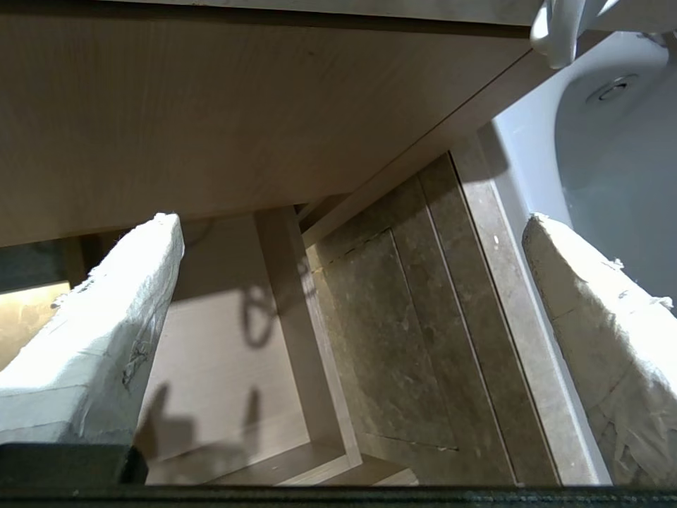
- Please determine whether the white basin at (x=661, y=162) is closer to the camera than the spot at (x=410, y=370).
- no
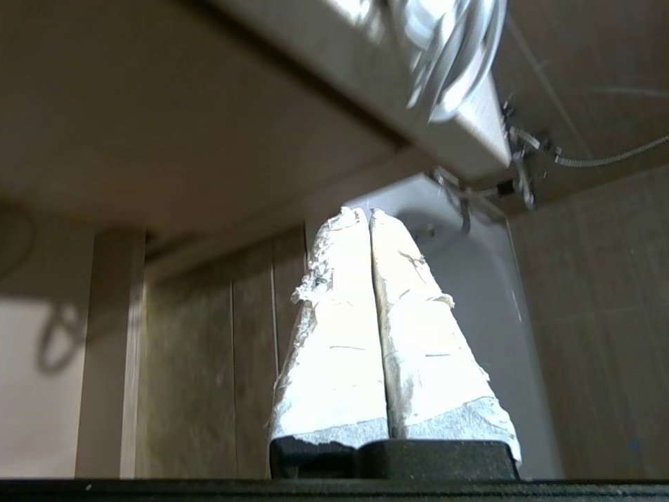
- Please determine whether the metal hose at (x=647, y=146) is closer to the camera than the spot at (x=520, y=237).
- yes
